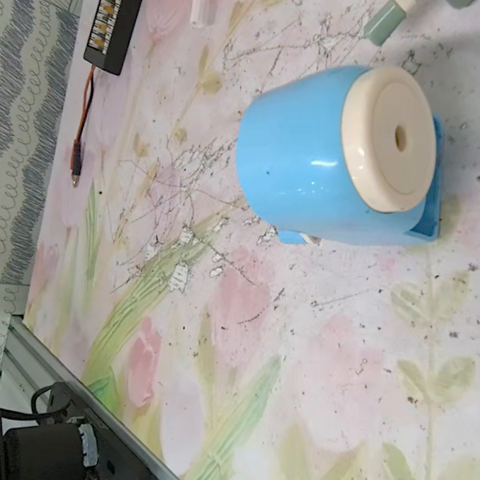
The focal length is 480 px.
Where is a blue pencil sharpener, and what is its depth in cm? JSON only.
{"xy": [338, 137], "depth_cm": 16.1}
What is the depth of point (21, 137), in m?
0.625
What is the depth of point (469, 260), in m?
0.210
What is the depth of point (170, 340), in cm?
36.8
